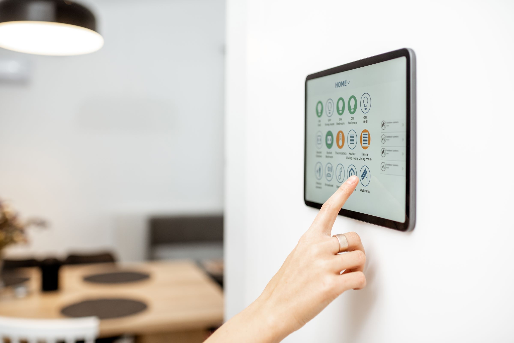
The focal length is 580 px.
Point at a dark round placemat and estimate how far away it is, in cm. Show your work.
Location: (104, 308)
Edge pixels: (60, 310), (146, 306)
Apparent size = √((146 − 60)² + (310 − 306)²) = 86 px
Real size ≈ 37.0 cm
Distance from the camera = focal length × real size ÷ apparent size = 580 × 37.0 ÷ 86 = 249.5 cm
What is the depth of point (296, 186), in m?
1.34
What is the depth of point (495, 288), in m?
0.88
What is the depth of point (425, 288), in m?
0.98
